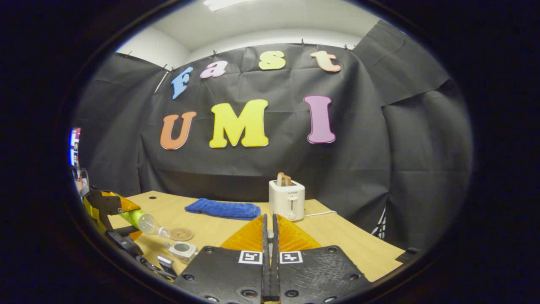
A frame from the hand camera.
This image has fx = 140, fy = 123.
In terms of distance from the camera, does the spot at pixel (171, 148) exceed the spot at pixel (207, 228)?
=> yes
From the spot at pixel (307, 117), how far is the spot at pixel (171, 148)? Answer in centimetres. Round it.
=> 88
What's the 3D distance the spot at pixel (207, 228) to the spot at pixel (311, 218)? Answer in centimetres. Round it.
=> 41
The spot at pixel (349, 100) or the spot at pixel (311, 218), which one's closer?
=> spot at pixel (311, 218)
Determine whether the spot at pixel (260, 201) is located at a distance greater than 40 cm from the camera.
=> yes
